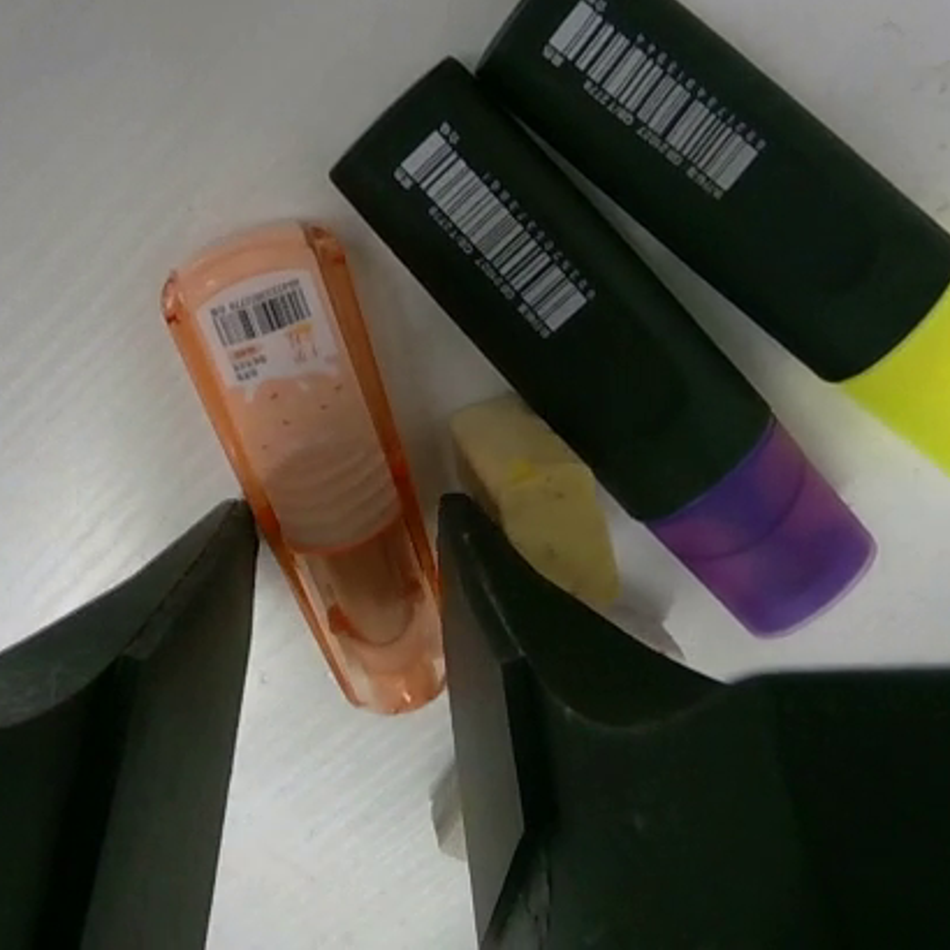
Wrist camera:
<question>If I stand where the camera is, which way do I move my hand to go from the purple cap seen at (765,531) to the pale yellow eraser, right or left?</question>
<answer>Left.</answer>
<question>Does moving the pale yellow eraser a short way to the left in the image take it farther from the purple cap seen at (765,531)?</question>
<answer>Yes.</answer>
